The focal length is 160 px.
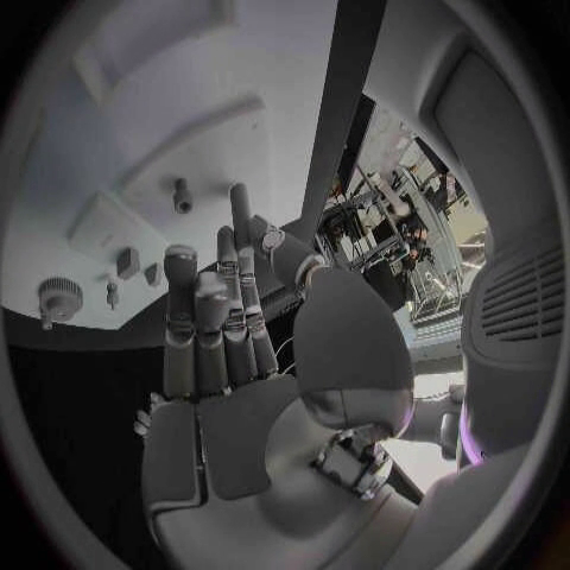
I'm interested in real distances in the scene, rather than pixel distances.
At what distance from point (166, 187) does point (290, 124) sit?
4.04 inches

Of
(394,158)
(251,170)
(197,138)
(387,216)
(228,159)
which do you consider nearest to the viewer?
(197,138)

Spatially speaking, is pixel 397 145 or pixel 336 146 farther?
pixel 397 145

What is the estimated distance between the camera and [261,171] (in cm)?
13.2

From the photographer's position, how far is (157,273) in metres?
0.143

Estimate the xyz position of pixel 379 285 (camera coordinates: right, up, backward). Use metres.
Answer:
(0.736, -0.009, -1.057)

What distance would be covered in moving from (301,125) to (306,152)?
0.030 meters

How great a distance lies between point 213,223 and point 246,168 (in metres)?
0.063

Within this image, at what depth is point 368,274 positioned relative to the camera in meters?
1.102

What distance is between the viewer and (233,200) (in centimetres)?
12.1

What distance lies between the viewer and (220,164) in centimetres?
10.4

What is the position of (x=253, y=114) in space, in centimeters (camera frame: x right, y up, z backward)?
(-1.8, 9.1, -8.3)

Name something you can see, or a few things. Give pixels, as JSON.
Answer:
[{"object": "gear", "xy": [56, 296]}]

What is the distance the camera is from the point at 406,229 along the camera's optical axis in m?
1.837

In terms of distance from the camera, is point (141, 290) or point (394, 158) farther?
point (394, 158)

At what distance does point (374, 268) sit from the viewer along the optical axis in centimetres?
111.0

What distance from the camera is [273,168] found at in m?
0.136
